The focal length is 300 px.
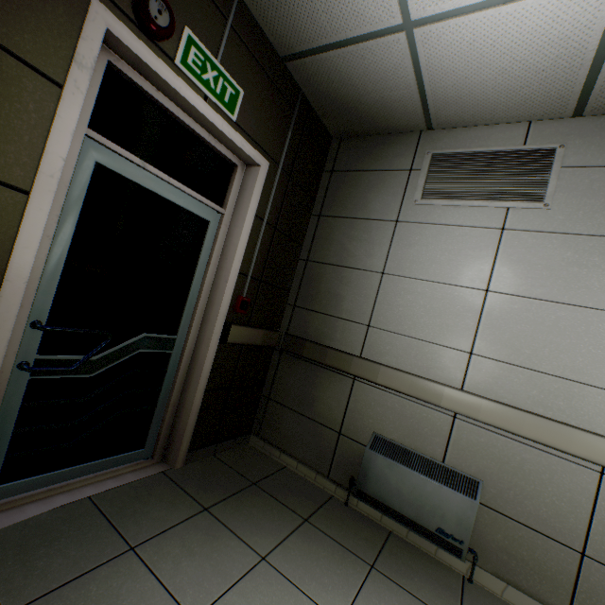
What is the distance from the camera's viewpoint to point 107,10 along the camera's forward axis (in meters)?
1.41

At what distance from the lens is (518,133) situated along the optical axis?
2354 mm

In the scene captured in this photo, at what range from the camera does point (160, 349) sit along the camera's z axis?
2209 millimetres

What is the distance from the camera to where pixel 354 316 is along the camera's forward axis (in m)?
2.77

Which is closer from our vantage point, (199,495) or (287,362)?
(199,495)

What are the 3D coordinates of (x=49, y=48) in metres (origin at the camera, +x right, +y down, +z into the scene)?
(-1.08, -1.09, 1.29)

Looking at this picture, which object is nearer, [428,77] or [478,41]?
[478,41]

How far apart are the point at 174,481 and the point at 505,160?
3.47 metres

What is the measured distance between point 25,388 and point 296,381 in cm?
198

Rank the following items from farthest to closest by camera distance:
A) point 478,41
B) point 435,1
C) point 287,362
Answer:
1. point 287,362
2. point 478,41
3. point 435,1

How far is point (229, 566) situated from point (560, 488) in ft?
6.70

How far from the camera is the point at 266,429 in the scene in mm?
3033

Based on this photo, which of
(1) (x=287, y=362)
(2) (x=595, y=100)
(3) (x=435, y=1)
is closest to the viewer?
(3) (x=435, y=1)

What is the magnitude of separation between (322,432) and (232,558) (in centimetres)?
122

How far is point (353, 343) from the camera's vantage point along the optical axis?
273cm

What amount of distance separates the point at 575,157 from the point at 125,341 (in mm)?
3366

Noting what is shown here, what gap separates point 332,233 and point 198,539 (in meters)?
2.60

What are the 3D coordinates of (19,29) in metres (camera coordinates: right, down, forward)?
(-1.13, -1.09, 1.21)

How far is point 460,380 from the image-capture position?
2264mm

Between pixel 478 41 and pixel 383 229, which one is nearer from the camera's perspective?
pixel 478 41

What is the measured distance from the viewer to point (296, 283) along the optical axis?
124 inches

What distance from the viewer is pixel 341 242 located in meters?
2.97

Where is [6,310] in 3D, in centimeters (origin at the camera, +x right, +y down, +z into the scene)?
(-131, 4, 134)
